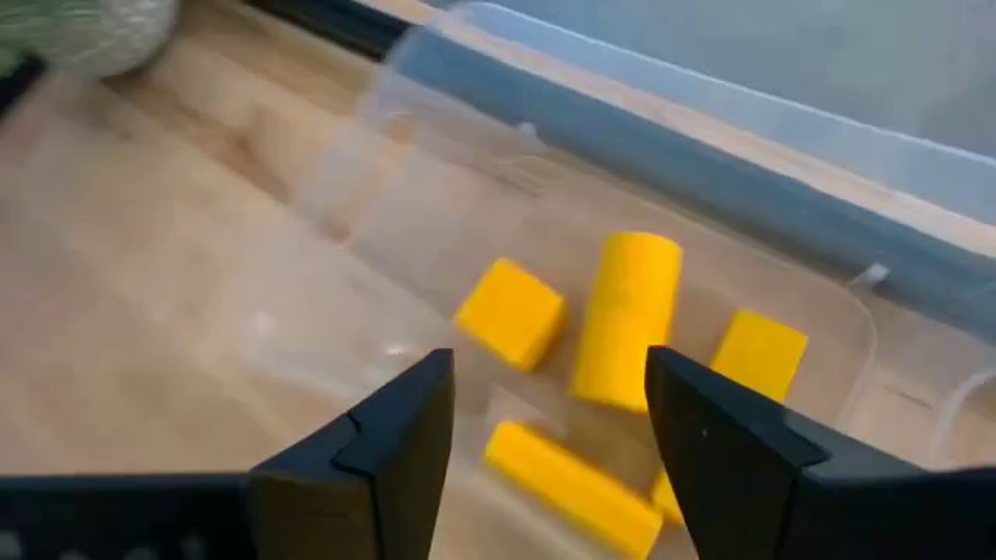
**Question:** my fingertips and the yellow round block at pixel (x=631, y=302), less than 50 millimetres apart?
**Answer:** No

